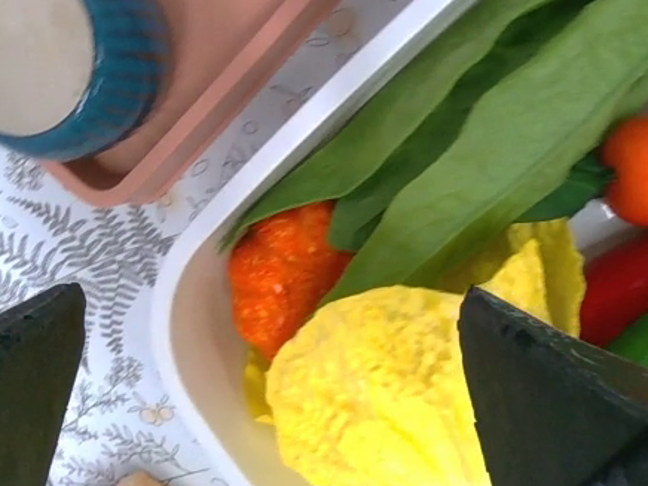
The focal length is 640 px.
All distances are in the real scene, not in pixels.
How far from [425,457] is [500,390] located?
0.355 feet

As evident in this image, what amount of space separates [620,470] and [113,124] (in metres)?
0.206

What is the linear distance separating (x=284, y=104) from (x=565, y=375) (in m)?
0.216

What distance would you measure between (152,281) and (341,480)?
0.468 feet

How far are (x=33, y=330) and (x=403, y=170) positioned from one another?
0.145m

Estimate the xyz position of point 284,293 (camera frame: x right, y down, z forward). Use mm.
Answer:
(-15, 19, 240)

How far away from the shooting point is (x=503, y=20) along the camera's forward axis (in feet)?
0.696

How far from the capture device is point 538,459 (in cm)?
10.7

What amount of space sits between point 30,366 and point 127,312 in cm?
22.0

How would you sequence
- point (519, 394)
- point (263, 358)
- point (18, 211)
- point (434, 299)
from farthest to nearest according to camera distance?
1. point (18, 211)
2. point (263, 358)
3. point (434, 299)
4. point (519, 394)

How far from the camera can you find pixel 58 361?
130mm

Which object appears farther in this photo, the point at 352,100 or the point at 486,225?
the point at 486,225

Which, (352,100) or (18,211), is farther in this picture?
(18,211)

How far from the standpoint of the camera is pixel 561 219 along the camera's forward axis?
257 mm

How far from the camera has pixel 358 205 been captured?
0.768ft

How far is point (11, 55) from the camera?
0.713 feet

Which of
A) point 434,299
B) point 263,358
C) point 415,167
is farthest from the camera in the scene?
point 263,358

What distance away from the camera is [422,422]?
8.50 inches

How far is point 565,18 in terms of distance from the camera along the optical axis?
21.6 centimetres

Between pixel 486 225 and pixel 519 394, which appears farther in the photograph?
pixel 486 225

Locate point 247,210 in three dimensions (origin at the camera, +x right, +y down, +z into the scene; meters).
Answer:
(-0.029, -0.012, 0.240)

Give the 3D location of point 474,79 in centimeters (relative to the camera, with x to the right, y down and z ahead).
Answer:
(5.1, -5.6, 22.2)

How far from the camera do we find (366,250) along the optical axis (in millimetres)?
230
